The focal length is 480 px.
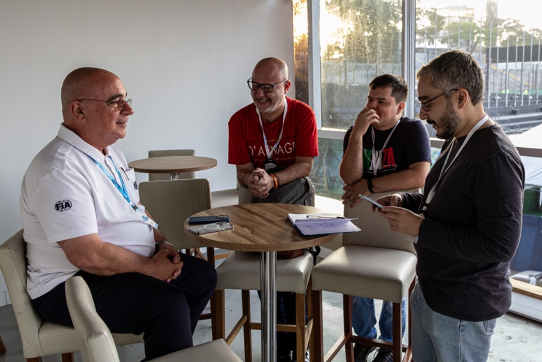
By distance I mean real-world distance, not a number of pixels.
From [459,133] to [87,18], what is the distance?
3.54 metres

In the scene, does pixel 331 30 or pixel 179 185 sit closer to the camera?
pixel 179 185

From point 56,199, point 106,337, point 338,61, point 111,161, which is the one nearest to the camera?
point 106,337

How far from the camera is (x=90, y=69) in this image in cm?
217

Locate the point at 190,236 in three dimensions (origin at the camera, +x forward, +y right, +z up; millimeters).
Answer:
(2104, -356, -245)

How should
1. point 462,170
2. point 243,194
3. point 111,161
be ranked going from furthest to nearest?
point 243,194
point 111,161
point 462,170

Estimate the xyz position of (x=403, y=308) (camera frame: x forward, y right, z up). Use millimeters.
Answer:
(2818, 784, -754)

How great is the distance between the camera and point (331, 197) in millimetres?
4832

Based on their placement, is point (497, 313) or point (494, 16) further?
point (494, 16)

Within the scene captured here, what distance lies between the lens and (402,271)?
7.54 feet

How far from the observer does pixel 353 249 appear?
264cm

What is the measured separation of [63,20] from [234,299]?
106 inches

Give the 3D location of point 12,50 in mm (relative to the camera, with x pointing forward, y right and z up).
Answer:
(3760, -2037, 1029)

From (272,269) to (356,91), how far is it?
262 cm

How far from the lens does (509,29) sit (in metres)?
3.08

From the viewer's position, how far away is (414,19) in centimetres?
363

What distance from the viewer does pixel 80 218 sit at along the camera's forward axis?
1869 millimetres

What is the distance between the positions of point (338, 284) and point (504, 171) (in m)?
1.10

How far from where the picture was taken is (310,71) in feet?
16.1

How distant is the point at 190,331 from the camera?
1962 millimetres

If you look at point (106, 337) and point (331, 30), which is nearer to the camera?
point (106, 337)

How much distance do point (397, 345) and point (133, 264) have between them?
4.30 feet

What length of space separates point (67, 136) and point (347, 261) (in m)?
1.46
